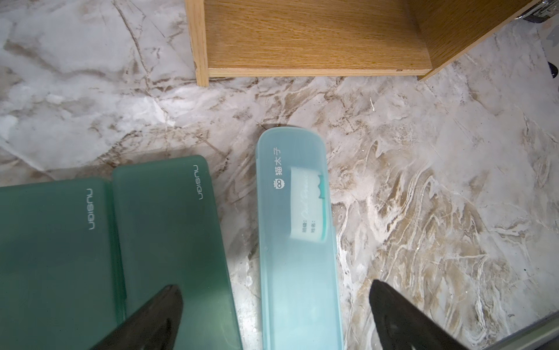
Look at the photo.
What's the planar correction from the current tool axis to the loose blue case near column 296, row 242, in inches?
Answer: Move 0.7 in right and 1.6 in down.
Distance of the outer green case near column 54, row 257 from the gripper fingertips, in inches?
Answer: 5.8 in, roughly.
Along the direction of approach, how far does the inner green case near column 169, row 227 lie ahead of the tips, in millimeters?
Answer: The inner green case near column 169, row 227 is 56 mm ahead.
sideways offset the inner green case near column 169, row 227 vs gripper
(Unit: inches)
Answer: From here, 3.2 in left.
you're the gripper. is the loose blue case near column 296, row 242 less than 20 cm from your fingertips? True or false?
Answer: True.
